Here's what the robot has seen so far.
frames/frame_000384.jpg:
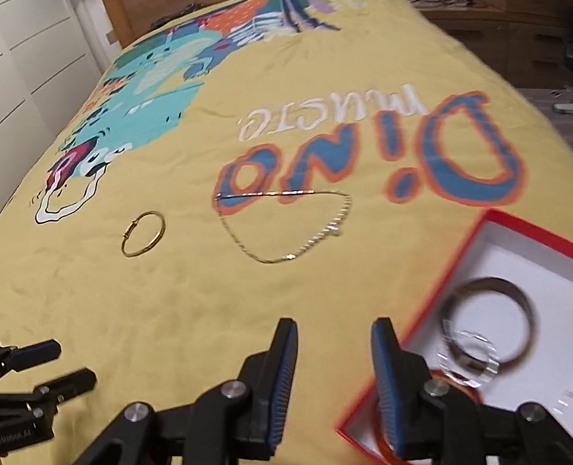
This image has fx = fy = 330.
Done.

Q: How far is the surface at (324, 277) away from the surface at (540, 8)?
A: 165.4 cm.
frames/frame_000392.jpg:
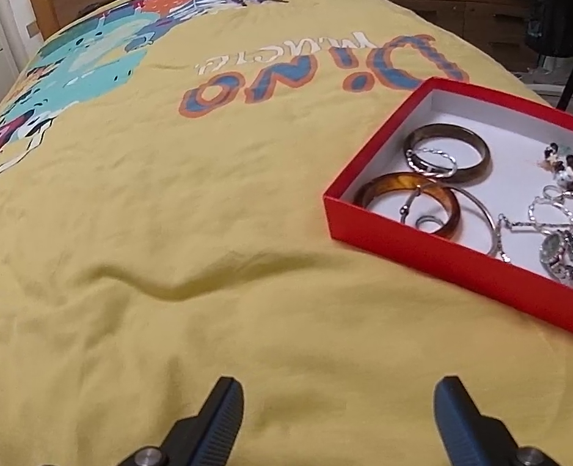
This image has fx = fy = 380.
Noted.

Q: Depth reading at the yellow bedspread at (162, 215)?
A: 30.1 cm.
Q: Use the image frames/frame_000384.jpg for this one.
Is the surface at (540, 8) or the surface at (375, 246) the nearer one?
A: The surface at (375, 246).
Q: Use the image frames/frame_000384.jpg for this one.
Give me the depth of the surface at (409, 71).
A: 49.4 cm.
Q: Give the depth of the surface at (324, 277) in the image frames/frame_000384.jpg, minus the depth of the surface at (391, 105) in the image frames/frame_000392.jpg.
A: -8.7 cm.
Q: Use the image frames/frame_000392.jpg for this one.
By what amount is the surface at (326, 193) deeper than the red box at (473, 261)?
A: 5.3 cm.
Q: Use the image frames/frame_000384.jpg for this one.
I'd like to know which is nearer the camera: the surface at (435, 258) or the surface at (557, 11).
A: The surface at (435, 258).
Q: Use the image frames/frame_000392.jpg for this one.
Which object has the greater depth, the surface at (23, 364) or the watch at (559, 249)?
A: The surface at (23, 364).
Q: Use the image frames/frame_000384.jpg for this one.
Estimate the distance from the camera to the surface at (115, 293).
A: 33.2 cm.
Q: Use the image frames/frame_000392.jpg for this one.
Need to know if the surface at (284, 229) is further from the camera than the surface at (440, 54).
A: No.
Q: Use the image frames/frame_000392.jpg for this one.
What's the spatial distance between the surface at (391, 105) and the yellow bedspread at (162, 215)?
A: 24.4 cm.
